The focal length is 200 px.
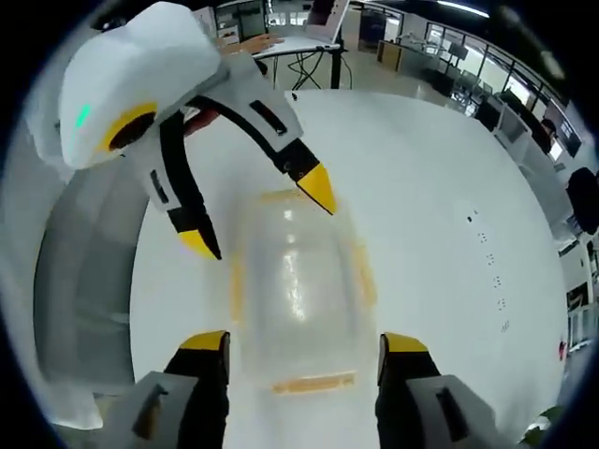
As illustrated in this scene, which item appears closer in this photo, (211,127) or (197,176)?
(197,176)

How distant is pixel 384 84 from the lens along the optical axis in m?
2.325

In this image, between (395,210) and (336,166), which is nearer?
(395,210)

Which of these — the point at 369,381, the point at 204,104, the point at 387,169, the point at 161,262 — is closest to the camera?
the point at 204,104

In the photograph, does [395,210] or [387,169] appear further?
[387,169]

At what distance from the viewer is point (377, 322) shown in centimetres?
20.3

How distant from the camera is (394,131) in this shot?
0.369 meters

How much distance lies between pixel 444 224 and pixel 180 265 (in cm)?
40.7

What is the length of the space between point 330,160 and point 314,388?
334 mm

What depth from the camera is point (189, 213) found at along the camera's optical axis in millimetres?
134

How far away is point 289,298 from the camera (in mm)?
219

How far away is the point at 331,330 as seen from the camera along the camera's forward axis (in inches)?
7.93

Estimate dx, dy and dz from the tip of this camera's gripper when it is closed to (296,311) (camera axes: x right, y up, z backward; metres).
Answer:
(-0.016, -0.027, -0.084)

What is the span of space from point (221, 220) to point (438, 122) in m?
0.660

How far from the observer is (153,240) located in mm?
257

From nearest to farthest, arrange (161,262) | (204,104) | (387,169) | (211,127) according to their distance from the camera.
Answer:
(204,104) → (161,262) → (387,169) → (211,127)

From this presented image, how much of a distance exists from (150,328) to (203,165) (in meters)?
0.298

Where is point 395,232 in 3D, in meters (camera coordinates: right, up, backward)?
(0.132, 0.009, -0.254)

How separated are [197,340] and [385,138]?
444 millimetres

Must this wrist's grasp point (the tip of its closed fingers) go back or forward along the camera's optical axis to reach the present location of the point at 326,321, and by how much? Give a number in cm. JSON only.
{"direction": "forward", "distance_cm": 7.9}

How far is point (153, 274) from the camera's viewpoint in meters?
0.232

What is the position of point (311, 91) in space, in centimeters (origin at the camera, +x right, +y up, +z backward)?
(3.1, 43.9, -46.5)

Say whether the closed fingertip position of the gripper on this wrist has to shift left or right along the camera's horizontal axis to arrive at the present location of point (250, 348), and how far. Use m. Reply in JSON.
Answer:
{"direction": "left", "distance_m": 0.068}

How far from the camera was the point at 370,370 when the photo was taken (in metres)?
0.177

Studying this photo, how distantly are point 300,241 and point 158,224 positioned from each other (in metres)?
0.242

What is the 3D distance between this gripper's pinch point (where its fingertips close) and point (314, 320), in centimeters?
8.7

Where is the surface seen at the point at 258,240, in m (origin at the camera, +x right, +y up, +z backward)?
(-0.054, -0.002, -0.252)
